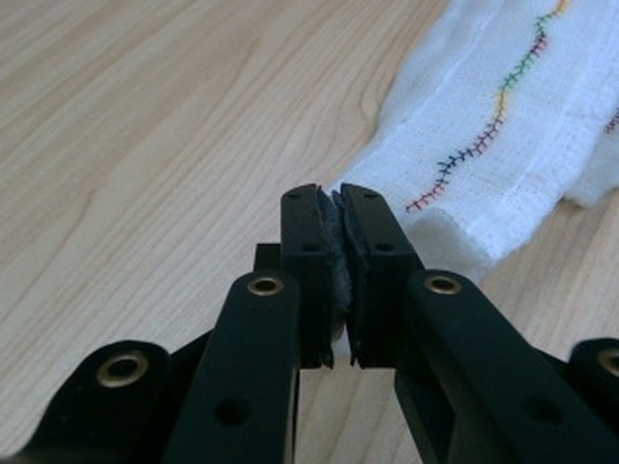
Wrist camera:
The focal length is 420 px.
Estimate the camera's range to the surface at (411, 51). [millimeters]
Looks like 205 millimeters.
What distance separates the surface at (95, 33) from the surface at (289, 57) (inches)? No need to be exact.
It comes to 5 inches.
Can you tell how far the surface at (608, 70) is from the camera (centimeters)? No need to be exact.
About 15 centimeters.
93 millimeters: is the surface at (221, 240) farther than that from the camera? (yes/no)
yes
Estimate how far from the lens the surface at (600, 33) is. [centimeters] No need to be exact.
It's roughly 15 centimeters from the lens.
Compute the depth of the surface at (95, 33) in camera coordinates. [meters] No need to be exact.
Approximately 0.23 meters.
